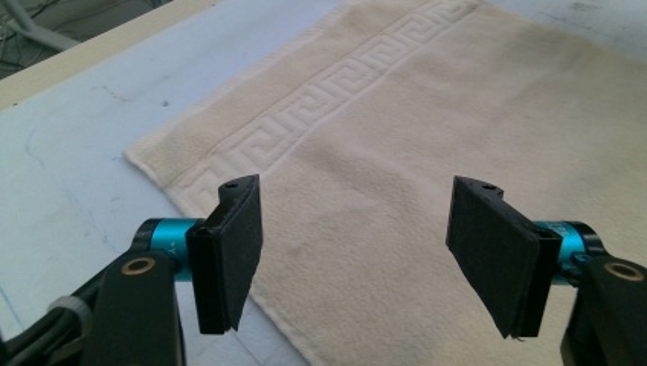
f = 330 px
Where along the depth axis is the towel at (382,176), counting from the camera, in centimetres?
Estimated at 22.1 cm.
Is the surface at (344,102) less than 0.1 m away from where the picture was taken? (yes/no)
no
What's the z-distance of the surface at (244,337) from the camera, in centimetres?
Somewhere near 16.6 cm.
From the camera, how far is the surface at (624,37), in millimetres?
About 310 mm.
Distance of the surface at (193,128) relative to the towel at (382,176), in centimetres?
Around 14.4 cm.
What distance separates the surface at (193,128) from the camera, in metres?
Somewhere near 0.247 m.
